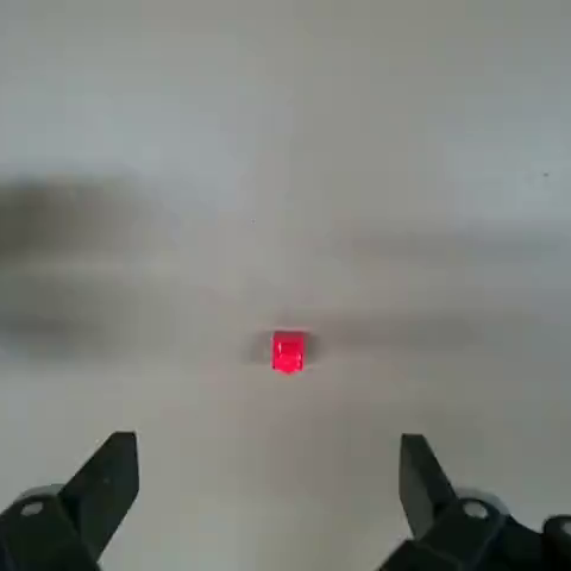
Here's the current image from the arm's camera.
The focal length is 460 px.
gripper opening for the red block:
32 millimetres
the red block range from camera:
458 millimetres
